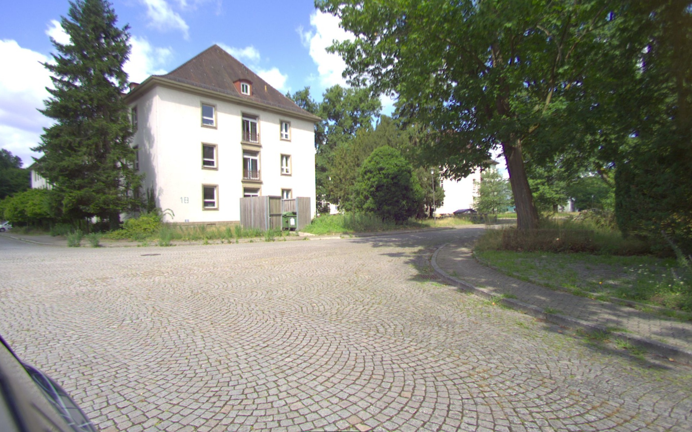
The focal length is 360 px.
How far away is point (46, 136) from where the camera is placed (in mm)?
26360

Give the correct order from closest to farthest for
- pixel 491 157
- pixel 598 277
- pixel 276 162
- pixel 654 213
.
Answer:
1. pixel 598 277
2. pixel 654 213
3. pixel 491 157
4. pixel 276 162

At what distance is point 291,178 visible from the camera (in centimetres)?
3807

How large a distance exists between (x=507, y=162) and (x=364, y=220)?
1309cm

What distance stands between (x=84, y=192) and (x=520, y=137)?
85.6 ft

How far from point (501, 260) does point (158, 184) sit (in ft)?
87.3

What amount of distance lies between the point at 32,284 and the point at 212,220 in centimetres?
2378

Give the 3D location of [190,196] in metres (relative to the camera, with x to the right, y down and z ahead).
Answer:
(-12.59, -1.49, 30.10)

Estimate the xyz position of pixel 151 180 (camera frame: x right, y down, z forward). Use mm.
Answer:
(-15495, -2761, 29449)

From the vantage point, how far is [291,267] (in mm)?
10445

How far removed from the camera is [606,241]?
12.7m

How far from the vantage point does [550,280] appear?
23.2ft

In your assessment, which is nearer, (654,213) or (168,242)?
(654,213)

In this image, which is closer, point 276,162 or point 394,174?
point 394,174

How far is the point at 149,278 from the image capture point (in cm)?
892

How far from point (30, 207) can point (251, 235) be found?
30461mm

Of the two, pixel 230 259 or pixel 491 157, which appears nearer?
pixel 230 259

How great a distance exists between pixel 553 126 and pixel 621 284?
299 inches

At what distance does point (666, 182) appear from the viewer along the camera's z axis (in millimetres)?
9143

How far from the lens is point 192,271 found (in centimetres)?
972

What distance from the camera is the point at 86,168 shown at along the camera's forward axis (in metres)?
27.8

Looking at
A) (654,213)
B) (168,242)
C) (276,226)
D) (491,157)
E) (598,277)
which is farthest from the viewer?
(276,226)

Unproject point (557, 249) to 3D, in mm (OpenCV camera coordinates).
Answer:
(6943, 1068, 11497)
